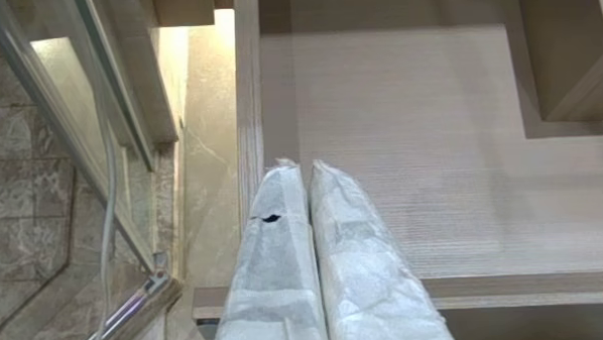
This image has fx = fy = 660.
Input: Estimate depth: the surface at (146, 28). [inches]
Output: Approx. 23.6 in.
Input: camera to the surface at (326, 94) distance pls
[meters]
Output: Approx. 0.589 m.
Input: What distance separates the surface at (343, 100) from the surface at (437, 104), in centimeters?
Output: Approx. 8.2 cm.
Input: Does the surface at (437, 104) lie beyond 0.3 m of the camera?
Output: Yes.
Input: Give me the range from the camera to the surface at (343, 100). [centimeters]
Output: Approx. 58.7 cm.
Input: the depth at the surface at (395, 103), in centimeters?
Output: Approx. 58.8 cm.
